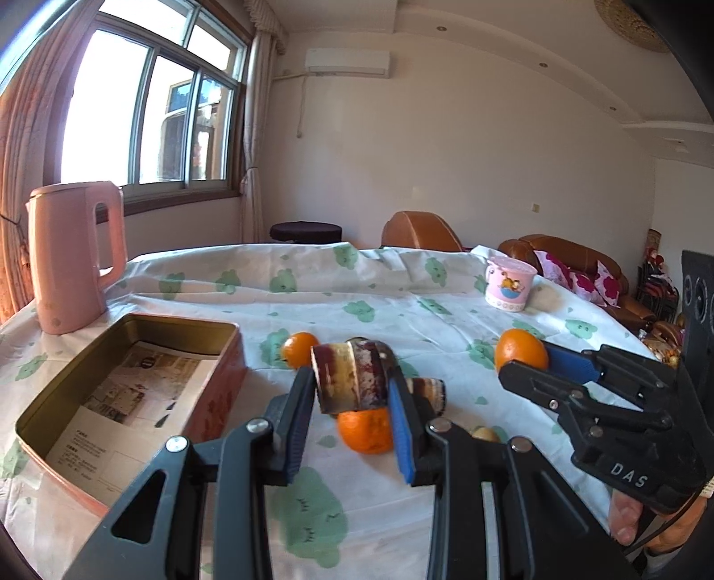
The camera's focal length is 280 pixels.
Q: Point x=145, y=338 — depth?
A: Depth: 24.1 centimeters.
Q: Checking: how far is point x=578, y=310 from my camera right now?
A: 37.3 centimeters from the camera.
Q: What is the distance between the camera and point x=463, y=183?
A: I'd say 224.7 centimeters.
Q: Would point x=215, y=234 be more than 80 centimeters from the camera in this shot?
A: Yes
